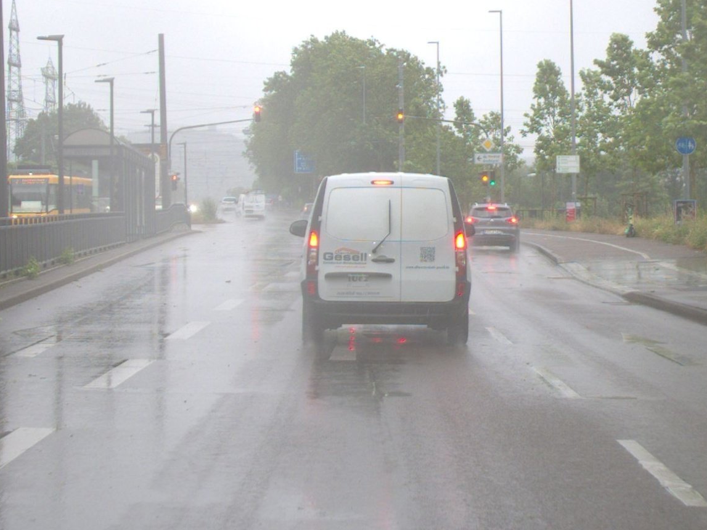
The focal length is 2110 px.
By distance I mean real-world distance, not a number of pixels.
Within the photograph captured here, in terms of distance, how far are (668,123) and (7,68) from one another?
1518 inches

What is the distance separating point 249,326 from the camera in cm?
2124

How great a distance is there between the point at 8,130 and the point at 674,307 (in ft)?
40.6

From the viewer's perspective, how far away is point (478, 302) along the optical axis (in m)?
20.9

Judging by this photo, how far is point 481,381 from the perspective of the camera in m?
17.5

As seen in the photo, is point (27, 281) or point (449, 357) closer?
point (449, 357)

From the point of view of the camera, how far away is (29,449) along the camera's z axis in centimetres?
1235

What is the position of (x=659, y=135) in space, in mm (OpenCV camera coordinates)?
(9967, -4166, 68455)

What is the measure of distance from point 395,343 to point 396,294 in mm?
489

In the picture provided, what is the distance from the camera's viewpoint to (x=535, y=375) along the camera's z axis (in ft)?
59.5

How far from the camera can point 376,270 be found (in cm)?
2089

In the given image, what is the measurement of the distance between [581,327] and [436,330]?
4500mm

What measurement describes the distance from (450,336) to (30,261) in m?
14.2

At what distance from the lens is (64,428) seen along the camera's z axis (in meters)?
13.5

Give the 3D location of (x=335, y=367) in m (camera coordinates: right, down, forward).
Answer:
(-0.18, 1.00, 20.85)

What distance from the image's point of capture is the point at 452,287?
68.6 ft

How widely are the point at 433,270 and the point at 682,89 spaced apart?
48.7 meters

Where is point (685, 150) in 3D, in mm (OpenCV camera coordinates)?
(10948, -3767, 69429)

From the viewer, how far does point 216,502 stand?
33.7 feet
